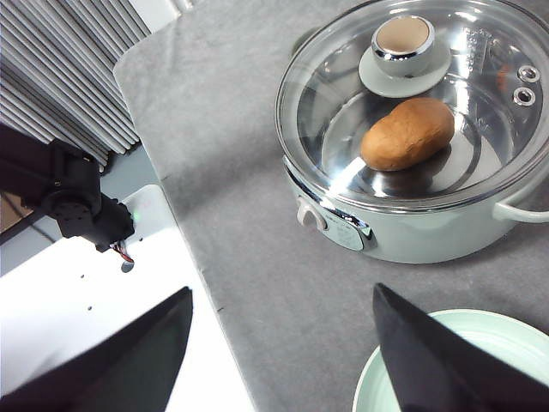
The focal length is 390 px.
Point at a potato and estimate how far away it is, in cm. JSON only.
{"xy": [418, 128], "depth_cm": 36.1}
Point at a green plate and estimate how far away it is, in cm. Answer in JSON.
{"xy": [515, 342], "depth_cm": 33.6}
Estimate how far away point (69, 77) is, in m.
1.392
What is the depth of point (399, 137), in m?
0.364
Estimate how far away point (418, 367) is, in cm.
9.1
